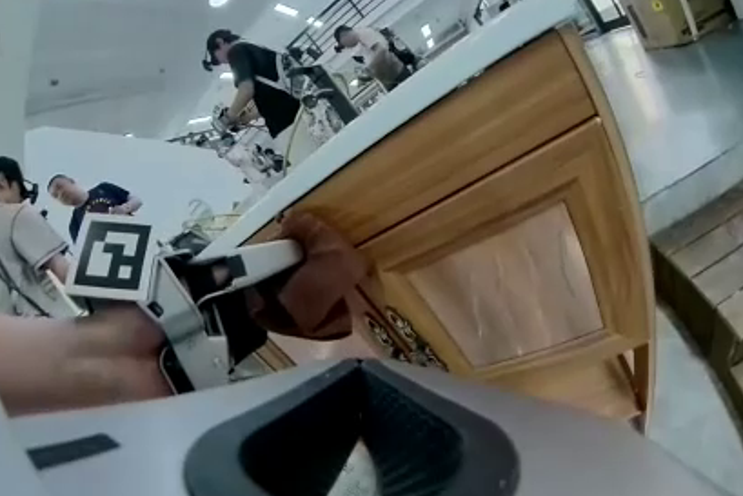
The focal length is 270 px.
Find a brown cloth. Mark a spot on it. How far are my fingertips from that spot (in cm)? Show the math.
Where the fingertips would meet: at (348, 360), depth ≈ 10.7 cm
Brown cloth: at (306, 306), depth ≈ 24.6 cm
Ahead = object depth - fingertip depth = 24.6 - 10.7 = 13.9 cm
Right of the fingertips ≈ -4.8 cm
Down from the fingertips ≈ 1.7 cm
Distance = √(ahead² + right² + down²) = √(13.9² + (-4.8)² + 1.7²) = 14.8 cm
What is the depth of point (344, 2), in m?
4.87
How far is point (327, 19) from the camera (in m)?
5.14
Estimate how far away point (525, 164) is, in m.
0.20
